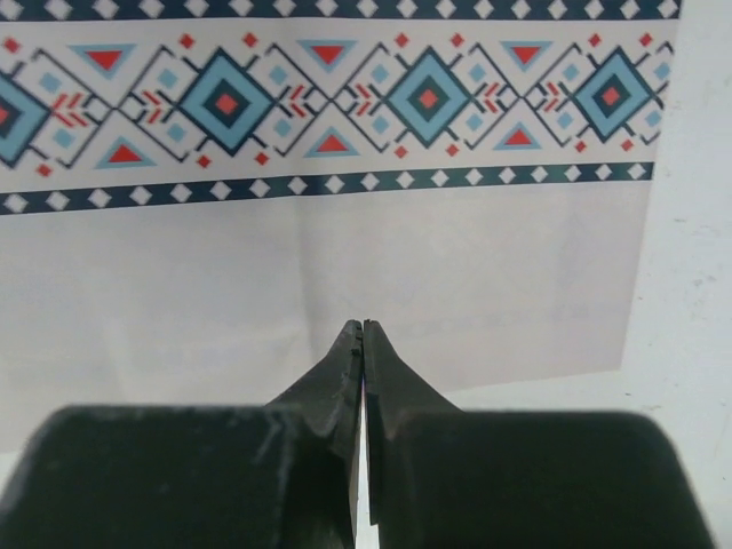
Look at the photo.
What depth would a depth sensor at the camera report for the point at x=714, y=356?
29.9 centimeters
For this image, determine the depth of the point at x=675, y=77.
23.0 centimeters
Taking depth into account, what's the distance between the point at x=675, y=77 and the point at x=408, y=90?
14.3 centimeters
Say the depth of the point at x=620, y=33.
21.8 centimeters
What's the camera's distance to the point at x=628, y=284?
26.9 centimeters
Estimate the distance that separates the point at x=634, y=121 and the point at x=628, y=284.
9.5 centimeters
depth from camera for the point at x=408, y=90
21.3 centimeters
